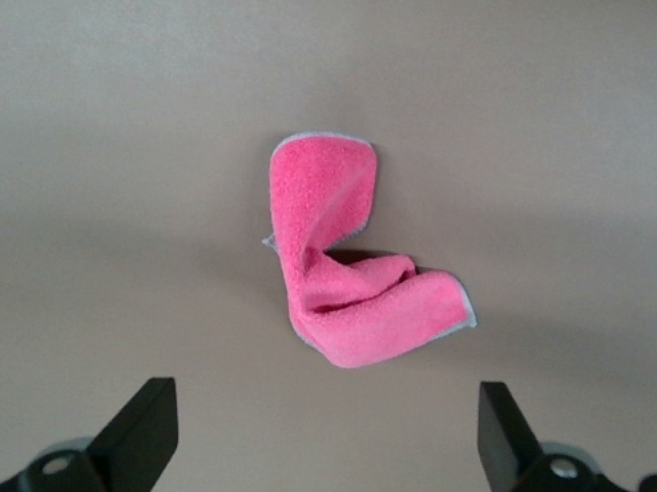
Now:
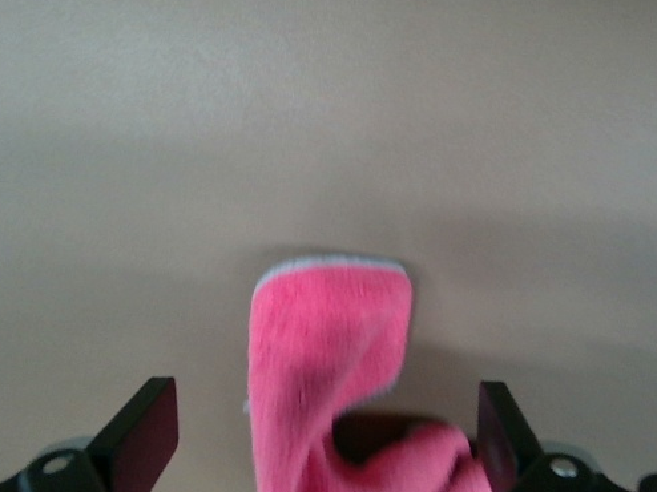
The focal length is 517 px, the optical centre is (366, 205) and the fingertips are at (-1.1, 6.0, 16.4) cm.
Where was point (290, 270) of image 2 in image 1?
[296, 138]
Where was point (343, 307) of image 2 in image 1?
[332, 159]
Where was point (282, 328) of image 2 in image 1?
[293, 171]
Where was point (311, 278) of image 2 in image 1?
[311, 142]
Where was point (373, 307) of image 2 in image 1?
[350, 161]
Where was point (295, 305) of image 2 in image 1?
[301, 157]
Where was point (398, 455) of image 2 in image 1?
[366, 262]
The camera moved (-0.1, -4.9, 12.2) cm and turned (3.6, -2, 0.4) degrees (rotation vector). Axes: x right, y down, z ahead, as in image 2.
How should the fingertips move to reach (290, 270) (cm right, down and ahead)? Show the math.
Match in image 1: (296, 138)
Lens distortion: small
With the camera's turn undone = (296, 138) rotated by (-3.6, 2, -0.4) degrees = (314, 171)
Shift in y = 171 − 270 = -99 px
Pixels from centre = 171 − 205 = -34 px
Depth = (focal length × move down − pixels from centre × move ahead) ÷ shift = (517 × (-4.9) − (-34) × 12.2) ÷ (-99) = (-2533.3 − (-414.8)) ÷ (-99) = -2118.5 ÷ (-99) = 21.4 cm
Right of the camera = (x − centre x) × depth ÷ focal length = (290 − 366) × 21.4 ÷ 517 = -3.1 cm
Down from the camera = (y − centre y) × depth ÷ focal length = (270 − 205) × 21.4 ÷ 517 = 2.7 cm
Offset = (right, down, depth) − fingertips = (-3.1, 2.7, 21.4) − (-1.1, 6.0, 16.4) = (-2.0, -3.3, 5.0) cm
Between the fingers? no
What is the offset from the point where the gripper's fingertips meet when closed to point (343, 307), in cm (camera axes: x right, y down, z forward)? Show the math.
Match in image 1: (332, 159)
Lens distortion: small
With the camera's turn undone = (332, 159) rotated by (-3.6, 2, -0.4) degrees = (350, 192)
Shift in y = 192 − 307 = -115 px
Pixels from centre = 192 − 205 = -13 px
Depth = (focal length × move down − pixels from centre × move ahead) ÷ shift = (517 × (-4.9) − (-13) × 12.2) ÷ (-115) = (-2533.3 − (-158.6)) ÷ (-115) = -2374.7 ÷ (-115) = 20.6 cm
Right of the camera = (x − centre x) × depth ÷ focal length = (343 − 366) × 20.6 ÷ 517 = -0.9 cm
Down from the camera = (y − centre y) × depth ÷ focal length = (307 − 205) × 20.6 ÷ 517 = 4.1 cm
Offset = (right, down, depth) − fingertips = (-0.9, 4.1, 20.6) − (-1.1, 6.0, 16.4) = (0.2, -1.9, 4.2) cm
Between the fingers? no
